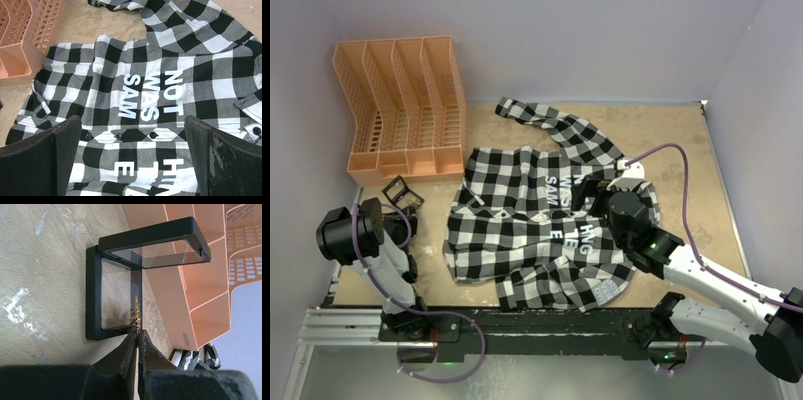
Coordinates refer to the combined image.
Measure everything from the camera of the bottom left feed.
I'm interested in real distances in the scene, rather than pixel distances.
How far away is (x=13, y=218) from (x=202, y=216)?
181 mm

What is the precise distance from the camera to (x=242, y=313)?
22.27 inches

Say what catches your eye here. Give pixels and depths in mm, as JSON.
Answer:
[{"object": "gold brooch", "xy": [136, 315], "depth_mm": 149}, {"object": "open black display case", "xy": [92, 294], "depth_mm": 129}]

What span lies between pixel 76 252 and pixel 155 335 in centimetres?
15.0

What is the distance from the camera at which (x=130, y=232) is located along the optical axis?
0.375 ft

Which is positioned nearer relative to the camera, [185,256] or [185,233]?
[185,233]

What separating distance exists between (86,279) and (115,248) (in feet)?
0.10

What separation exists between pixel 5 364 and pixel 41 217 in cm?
8.2

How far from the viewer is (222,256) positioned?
218 mm

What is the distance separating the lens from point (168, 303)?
9.11 inches

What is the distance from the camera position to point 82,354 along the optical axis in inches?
5.11

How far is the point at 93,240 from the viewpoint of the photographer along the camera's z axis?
141mm

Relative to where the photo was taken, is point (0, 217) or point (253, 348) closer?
point (0, 217)

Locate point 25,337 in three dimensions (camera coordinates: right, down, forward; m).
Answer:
(-0.056, 0.019, 0.099)

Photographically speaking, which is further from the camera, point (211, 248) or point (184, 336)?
point (184, 336)

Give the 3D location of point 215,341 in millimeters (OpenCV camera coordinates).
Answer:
(342, 162, 682)

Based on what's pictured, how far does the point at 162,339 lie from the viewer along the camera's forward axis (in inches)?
10.15

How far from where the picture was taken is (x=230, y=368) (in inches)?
28.64
